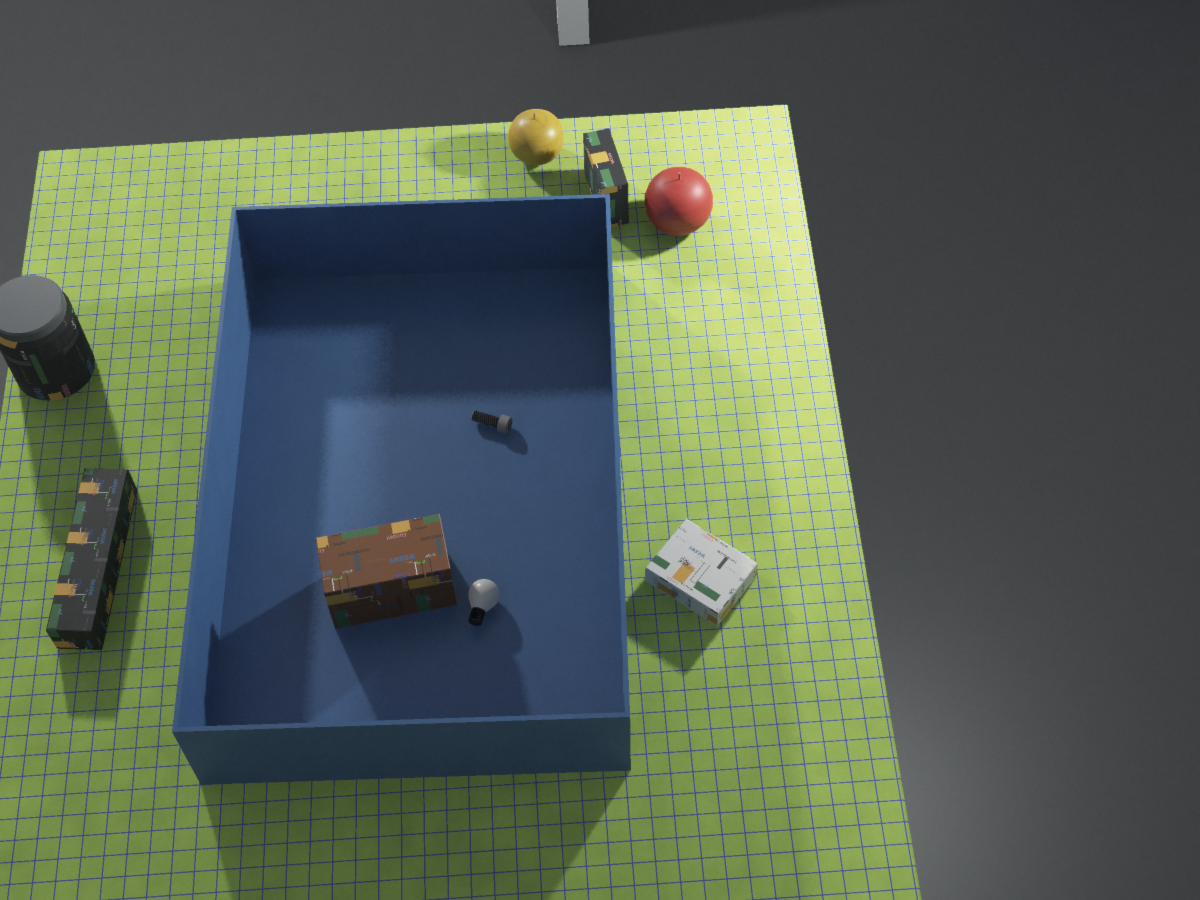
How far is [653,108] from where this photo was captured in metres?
3.335

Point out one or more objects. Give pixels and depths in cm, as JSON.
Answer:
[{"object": "box", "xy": [606, 173], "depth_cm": 194.4}]

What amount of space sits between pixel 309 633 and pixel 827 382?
1.974 feet

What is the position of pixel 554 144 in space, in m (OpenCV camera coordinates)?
(-0.052, -0.349, 2.007)

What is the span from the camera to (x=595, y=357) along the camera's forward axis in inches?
74.36

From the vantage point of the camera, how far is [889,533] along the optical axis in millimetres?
2820

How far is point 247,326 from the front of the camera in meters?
1.901

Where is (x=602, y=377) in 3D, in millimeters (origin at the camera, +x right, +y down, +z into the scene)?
(3, -77, 1874)

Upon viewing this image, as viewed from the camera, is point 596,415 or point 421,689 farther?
point 596,415

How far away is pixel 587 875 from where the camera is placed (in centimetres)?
158.0

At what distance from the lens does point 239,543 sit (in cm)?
177.2

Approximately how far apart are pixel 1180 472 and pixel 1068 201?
0.590 m

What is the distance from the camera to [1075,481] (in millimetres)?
2866

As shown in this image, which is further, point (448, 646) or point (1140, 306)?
point (1140, 306)

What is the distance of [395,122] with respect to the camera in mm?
3328

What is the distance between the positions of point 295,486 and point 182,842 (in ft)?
1.264

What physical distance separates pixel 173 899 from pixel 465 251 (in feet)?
2.460

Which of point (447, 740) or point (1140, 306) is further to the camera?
point (1140, 306)
